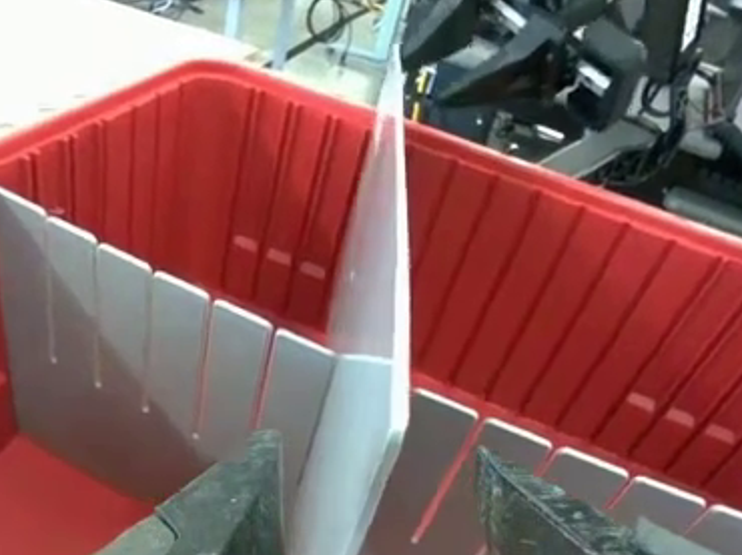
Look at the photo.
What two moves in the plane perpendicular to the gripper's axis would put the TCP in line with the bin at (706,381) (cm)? 23.8 centimeters to the right, then 10.6 centimeters down
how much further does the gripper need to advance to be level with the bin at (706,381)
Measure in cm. Roughly 28.2 centimeters
